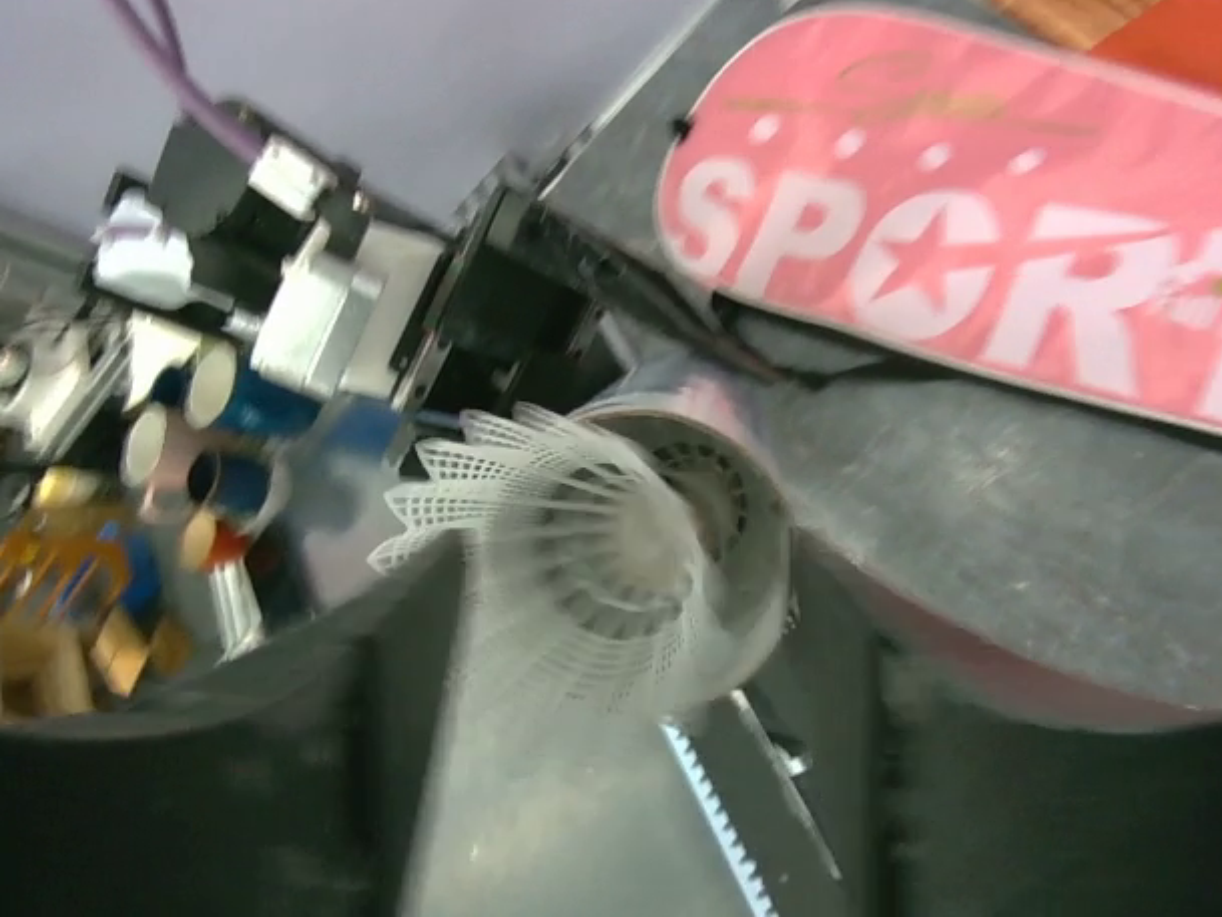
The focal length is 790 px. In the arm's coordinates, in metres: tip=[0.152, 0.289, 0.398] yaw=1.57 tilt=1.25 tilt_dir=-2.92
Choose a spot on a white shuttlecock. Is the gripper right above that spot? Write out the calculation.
White shuttlecock: pixel (582, 536)
Spot straight below the gripper: (995, 645)
Gap right in the image ≈ -0.022 m
Gap up in the image ≈ 0.007 m
Image right, in the arm's axes = (cos(yaw), sin(yaw)) = (cos(1.57), sin(1.57)) = (0.001, 1.000)
Image up, in the arm's axes = (-sin(yaw), cos(yaw)) = (-1.000, 0.001)
Move = gap right × image right + gap up × image up = -0.022 × (0.001, 1.000) + 0.007 × (-1.000, 0.001) = (-0.007, -0.022) m
New position = tip + move = (0.152, 0.289) + (-0.007, -0.022) = (0.145, 0.267) m
Distance to move = √((-0.007)² + (-0.022)²) = 0.023 m
Lined up (within 0.02 m)? 0.023 ≥ 0.02, so no
